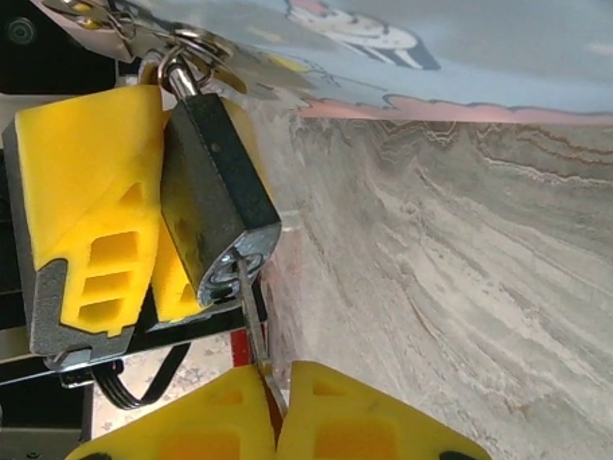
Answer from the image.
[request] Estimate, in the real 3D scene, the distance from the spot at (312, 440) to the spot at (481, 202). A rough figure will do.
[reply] 12 centimetres
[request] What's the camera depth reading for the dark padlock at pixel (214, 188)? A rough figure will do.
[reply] 9 centimetres
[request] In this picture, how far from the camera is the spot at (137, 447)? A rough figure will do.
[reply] 7 centimetres
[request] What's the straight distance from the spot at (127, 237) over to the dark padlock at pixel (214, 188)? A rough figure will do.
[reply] 3 centimetres
